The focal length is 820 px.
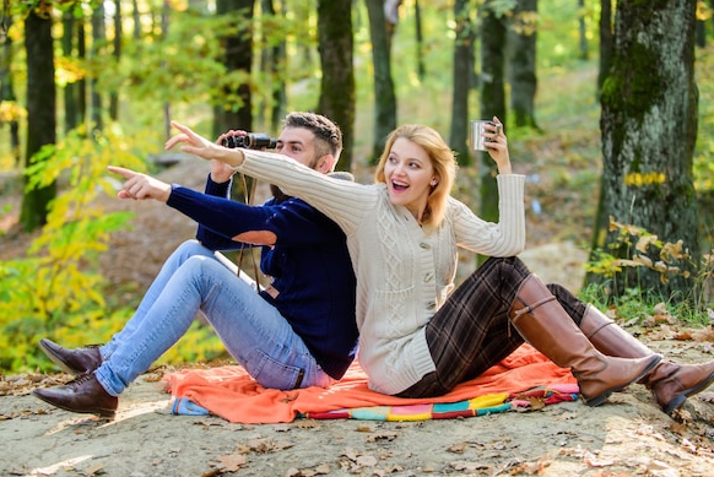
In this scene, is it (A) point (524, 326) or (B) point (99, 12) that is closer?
(A) point (524, 326)

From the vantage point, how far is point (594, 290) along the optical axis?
6.66 meters

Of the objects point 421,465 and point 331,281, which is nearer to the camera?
point 421,465

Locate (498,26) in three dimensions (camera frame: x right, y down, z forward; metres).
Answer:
(2.07, -3.10, 11.95)

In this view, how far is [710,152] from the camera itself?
42.4 ft

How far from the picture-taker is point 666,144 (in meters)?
6.61

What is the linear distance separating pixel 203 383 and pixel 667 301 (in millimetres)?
3720

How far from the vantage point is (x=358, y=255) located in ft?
14.2

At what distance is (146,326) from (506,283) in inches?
72.4

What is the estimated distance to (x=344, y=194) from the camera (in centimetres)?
419

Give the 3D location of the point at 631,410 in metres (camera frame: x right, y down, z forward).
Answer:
(1.37, 0.86, 4.09)

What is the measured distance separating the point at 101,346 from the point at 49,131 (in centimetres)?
1020

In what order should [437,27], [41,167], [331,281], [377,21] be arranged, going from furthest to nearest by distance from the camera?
[437,27], [377,21], [41,167], [331,281]

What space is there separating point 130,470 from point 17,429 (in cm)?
105

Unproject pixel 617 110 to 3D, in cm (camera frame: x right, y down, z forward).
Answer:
(215, -105, 675)

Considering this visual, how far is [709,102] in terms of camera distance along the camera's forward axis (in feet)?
44.7

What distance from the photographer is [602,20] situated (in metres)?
11.2

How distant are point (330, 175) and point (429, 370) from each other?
3.82 ft

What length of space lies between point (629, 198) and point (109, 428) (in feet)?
14.7

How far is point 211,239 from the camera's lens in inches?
187

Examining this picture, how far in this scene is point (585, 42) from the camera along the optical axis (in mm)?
33547

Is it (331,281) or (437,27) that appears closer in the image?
(331,281)

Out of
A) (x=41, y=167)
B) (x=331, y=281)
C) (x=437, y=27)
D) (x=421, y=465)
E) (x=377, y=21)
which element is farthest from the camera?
(x=437, y=27)
